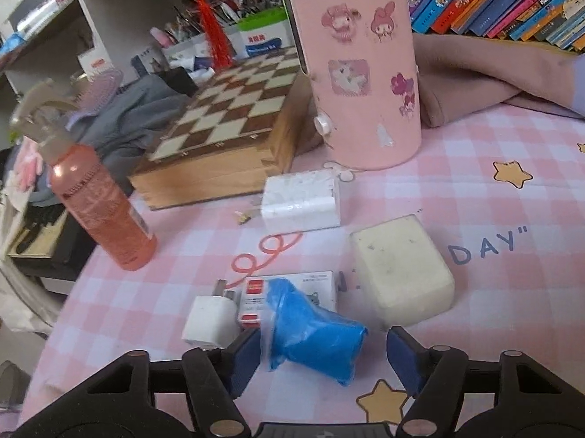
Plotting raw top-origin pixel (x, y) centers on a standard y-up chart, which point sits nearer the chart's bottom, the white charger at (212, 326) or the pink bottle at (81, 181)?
The pink bottle.
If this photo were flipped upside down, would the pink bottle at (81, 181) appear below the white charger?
Yes.
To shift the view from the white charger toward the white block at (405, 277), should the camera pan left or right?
Right.
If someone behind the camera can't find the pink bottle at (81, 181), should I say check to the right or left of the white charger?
Left.
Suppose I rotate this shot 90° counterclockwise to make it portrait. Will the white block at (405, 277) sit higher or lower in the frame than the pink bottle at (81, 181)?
Higher.
